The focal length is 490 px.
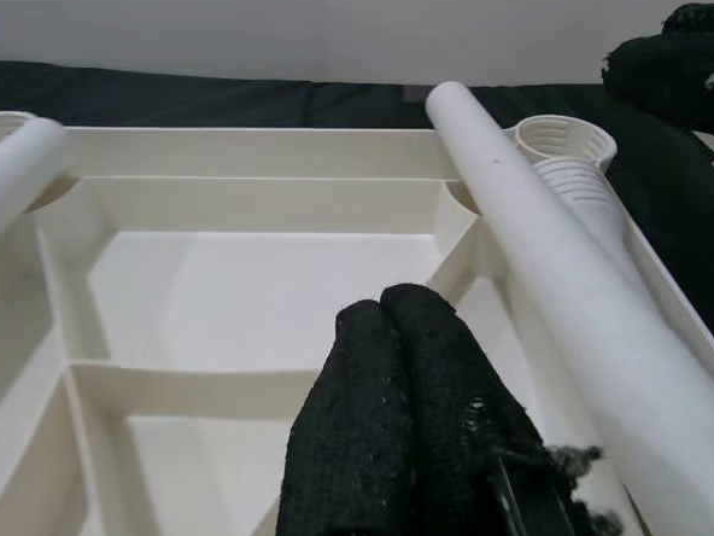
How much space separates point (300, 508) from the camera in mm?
54

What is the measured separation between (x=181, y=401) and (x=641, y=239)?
18.0 cm

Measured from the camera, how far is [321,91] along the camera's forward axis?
40.8cm

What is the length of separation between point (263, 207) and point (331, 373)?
0.652 feet

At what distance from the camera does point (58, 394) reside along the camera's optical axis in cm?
16.6

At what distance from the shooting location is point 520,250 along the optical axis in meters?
0.172

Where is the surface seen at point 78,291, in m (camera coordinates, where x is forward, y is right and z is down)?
(0.229, -0.131, 0.011)

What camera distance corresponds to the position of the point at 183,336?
0.214 m

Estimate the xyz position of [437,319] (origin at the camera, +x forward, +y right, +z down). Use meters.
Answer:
(0.079, 0.013, 0.008)

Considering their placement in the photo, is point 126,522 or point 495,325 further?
point 495,325

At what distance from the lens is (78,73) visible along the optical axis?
41.0 cm

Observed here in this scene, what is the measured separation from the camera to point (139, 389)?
0.568 feet

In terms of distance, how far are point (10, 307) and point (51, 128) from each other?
82 millimetres

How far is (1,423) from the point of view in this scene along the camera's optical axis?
0.170m

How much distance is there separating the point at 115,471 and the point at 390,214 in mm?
166

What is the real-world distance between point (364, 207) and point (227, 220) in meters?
0.074

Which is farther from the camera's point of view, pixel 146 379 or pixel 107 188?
pixel 107 188

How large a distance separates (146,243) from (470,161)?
0.170 metres

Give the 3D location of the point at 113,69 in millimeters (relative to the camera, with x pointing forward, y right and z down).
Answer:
(406, -203, -166)

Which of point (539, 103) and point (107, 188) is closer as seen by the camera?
point (107, 188)

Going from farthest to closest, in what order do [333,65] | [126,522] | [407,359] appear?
[333,65] > [126,522] > [407,359]

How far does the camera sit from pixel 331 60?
1.291 feet

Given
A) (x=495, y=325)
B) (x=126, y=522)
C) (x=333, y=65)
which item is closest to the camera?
(x=126, y=522)
